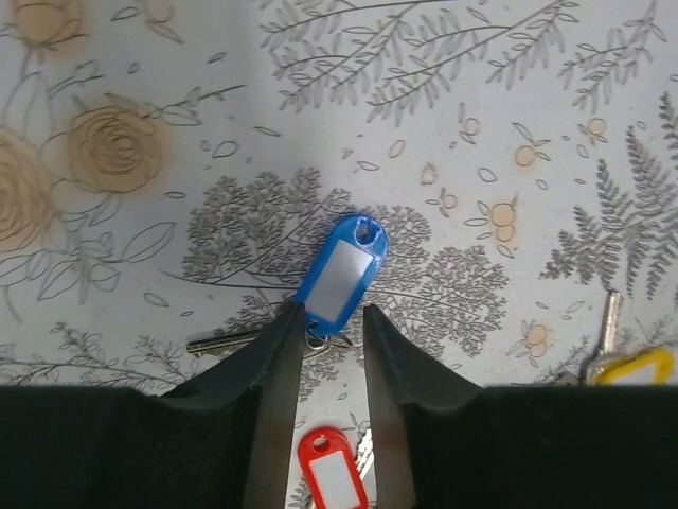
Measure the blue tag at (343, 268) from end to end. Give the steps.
Real size ~ 4.6 cm
Opposite edges: (310, 326), (373, 218)
Apparent size = sqrt((373 - 310)**2 + (326 - 218)**2) = 125 px
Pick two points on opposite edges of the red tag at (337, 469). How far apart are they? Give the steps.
Real size ~ 2.0 cm
Opposite edges: (308, 480), (354, 464)
Apparent size = sqrt((354 - 308)**2 + (480 - 464)**2) = 49 px
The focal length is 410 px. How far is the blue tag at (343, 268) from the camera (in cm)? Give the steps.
Distance = focal length * real size / apparent size = 410 * 4.6 / 125 = 15.1 cm
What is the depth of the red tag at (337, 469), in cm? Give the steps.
Distance = focal length * real size / apparent size = 410 * 2.0 / 49 = 16.7 cm
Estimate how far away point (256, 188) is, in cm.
14.0
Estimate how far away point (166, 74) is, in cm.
12.6
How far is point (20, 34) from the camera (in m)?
0.115
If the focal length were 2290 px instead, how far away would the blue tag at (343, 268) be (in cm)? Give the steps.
Distance = focal length * real size / apparent size = 2290 * 4.6 / 125 = 84.3 cm
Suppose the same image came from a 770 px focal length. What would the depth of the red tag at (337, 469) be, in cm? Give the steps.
Distance = focal length * real size / apparent size = 770 * 2.0 / 49 = 31.4 cm
